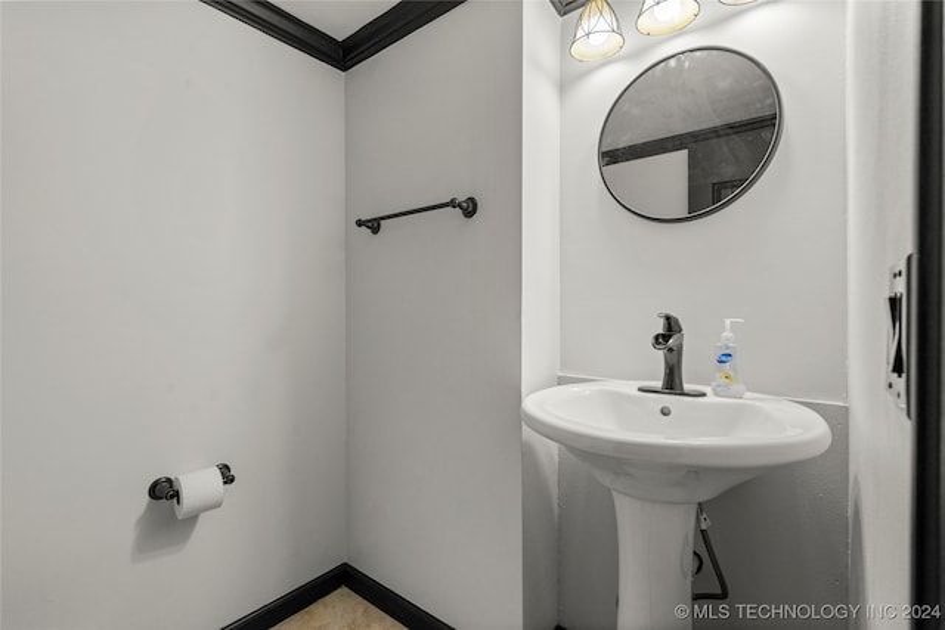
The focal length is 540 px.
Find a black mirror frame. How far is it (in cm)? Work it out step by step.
Position in the image: (740, 188)
Opposite edges: (610, 194), (780, 92)
Size in the image = √((780 − 610)² + (194 − 92)²) = 198 px
Real size ≈ 42.6 cm
Distance = focal length × real size ÷ size in the image = 540 × 42.6 ÷ 198 = 116.2 cm
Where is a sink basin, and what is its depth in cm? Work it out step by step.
Position in the image: (675, 437)
Opposite edges: (524, 419), (826, 449)
Size in the image = √((826 − 524)² + (449 − 419)²) = 303 px
Real size ≈ 52.6 cm
Distance = focal length × real size ÷ size in the image = 540 × 52.6 ÷ 303 = 93.7 cm
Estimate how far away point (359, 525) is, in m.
1.69
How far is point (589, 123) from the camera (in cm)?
139.0
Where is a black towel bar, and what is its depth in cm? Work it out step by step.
Position in the image: (454, 202)
Opposite edges: (356, 225), (476, 202)
Size in the image = √((476 − 356)² + (225 − 202)²) = 122 px
Real size ≈ 30.7 cm
Distance = focal length × real size ÷ size in the image = 540 × 30.7 ÷ 122 = 135.9 cm
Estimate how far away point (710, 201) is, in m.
1.22
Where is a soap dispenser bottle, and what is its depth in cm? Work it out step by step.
Position in the image: (727, 365)
Opposite edges: (727, 319), (727, 397)
Size in the image = 397 − 319 = 78 px
Real size ≈ 16.2 cm
Distance = focal length × real size ÷ size in the image = 540 × 16.2 ÷ 78 = 112.2 cm
